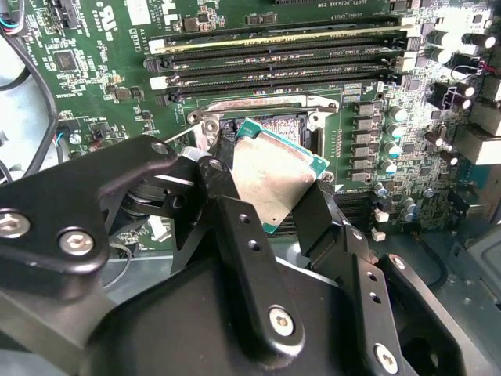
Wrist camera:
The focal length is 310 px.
Can I get the width of the chip at (x=65, y=59)? Answer in millimetres. No need to be exact.
Answer:
13 mm
